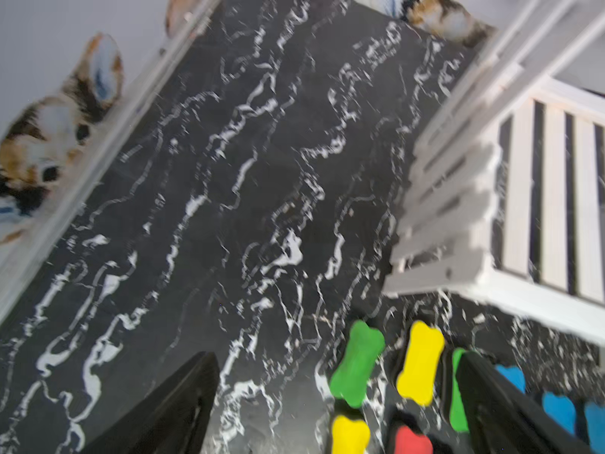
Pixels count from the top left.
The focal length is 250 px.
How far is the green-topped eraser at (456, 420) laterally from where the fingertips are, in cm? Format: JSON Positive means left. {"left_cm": -12.0}
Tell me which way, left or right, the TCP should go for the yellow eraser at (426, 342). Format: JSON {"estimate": "right"}
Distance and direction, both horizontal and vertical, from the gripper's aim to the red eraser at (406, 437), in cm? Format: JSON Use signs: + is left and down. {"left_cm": -6.5, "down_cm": 19.9}
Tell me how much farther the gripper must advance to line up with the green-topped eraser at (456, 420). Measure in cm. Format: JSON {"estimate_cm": 8.3}
